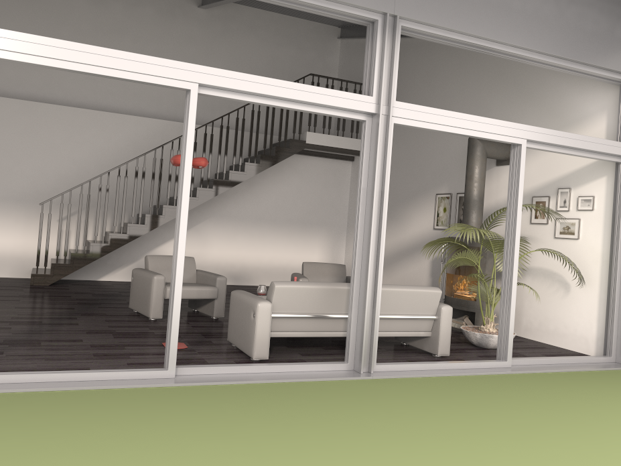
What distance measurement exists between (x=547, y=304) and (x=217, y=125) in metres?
7.61

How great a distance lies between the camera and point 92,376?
4195 mm

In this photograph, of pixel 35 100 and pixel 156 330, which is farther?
pixel 35 100

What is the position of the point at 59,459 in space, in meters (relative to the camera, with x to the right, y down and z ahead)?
(-1.21, 1.09, 2.89)

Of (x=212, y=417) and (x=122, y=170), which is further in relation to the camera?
(x=122, y=170)

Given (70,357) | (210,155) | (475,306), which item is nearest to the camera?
(70,357)

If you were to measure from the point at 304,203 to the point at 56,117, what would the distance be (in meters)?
4.88

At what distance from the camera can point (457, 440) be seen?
360cm

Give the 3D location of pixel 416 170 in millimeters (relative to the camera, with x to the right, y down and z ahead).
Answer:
(1837, -1083, 10281)

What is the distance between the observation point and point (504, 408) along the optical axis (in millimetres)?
4384

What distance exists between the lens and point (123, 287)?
9869 mm

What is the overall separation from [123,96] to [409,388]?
9048mm

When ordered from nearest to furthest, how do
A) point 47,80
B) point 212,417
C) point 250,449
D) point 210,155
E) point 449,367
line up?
point 250,449
point 212,417
point 449,367
point 210,155
point 47,80

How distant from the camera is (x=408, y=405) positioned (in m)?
4.25

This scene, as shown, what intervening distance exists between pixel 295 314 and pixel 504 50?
3.15 metres

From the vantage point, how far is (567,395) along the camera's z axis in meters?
4.88

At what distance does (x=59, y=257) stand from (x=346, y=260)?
18.2ft

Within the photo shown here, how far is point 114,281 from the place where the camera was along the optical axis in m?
10.6

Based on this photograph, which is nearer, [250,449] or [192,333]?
[250,449]

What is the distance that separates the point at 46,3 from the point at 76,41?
2.74 feet

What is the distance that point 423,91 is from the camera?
403 inches

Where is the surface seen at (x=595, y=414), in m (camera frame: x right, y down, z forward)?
(2.09, 1.33, 4.41)

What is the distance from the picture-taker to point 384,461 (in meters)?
3.18
